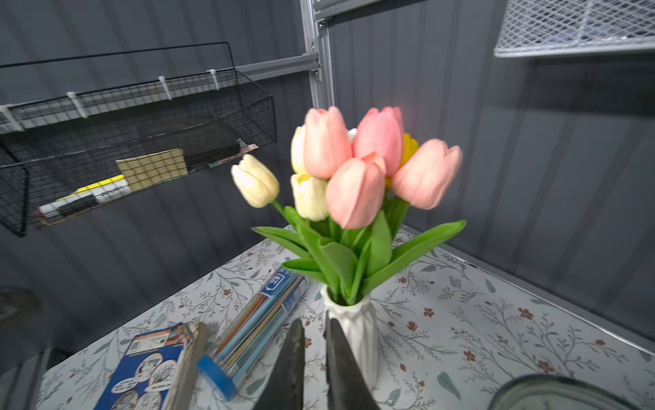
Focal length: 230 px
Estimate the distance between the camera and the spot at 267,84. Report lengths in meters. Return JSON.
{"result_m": 0.532}

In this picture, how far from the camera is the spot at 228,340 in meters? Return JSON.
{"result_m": 0.342}

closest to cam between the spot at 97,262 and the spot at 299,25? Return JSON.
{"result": "spot at 97,262"}

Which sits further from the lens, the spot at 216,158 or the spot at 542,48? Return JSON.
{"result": "spot at 216,158"}

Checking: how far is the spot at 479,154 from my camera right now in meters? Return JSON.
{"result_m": 0.396}

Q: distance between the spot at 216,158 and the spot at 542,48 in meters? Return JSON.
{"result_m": 0.417}

